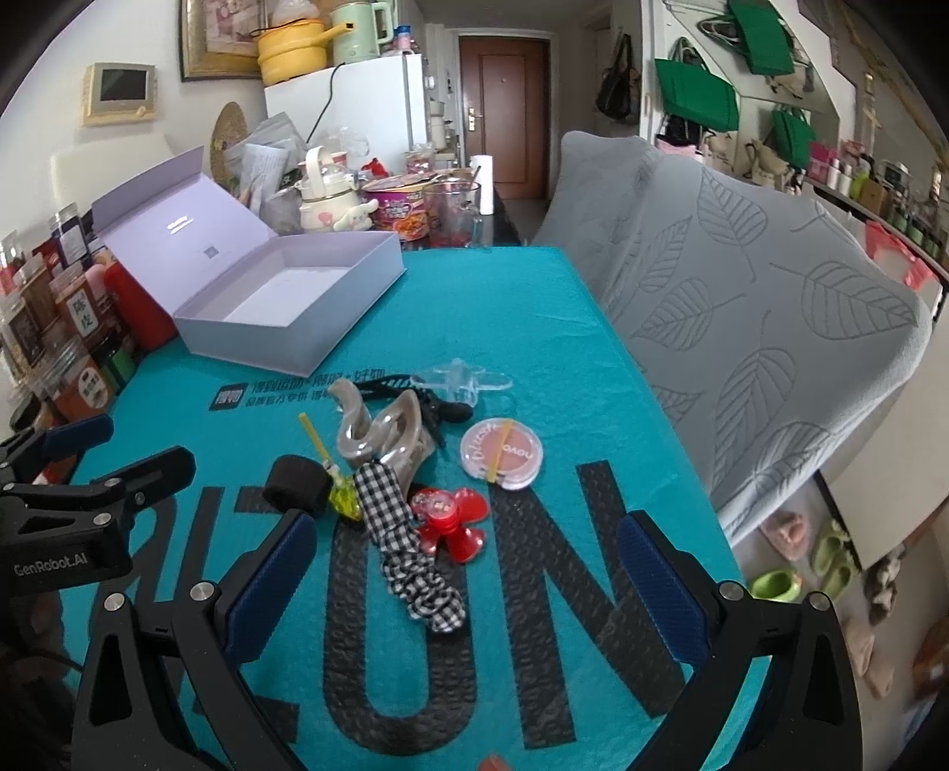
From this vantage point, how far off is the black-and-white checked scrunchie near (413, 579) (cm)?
15.8
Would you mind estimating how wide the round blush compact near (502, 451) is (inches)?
2.2
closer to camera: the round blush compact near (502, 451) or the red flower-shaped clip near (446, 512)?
red flower-shaped clip
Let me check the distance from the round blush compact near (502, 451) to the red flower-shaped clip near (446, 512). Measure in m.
0.063
